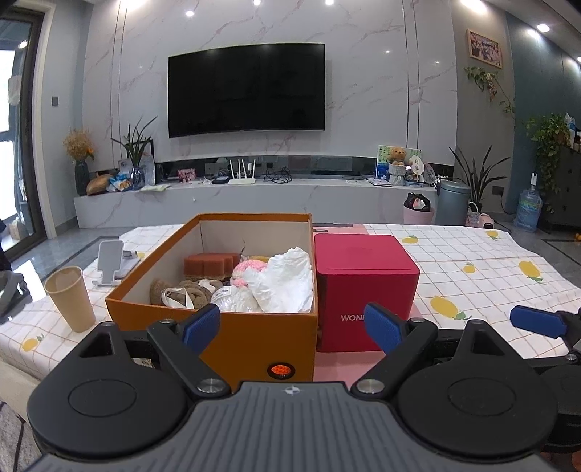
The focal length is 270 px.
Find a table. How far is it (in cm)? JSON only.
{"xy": [472, 280], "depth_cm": 45.7}
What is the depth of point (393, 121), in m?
1.833
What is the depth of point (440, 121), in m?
1.805
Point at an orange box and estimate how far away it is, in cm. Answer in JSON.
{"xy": [254, 341], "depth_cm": 21.4}
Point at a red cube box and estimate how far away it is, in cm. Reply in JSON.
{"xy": [363, 287], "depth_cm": 27.1}
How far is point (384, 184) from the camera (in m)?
1.816
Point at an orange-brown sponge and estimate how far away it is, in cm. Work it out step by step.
Pixel: (209, 264)
Edge pixels: (183, 266), (235, 266)
Span in the image = 235 - 183 = 52 px
Physical span ~ 7.8 cm
Depth = focal length * physical span / span in the image = 270 * 7.8 / 52 = 40.5 cm
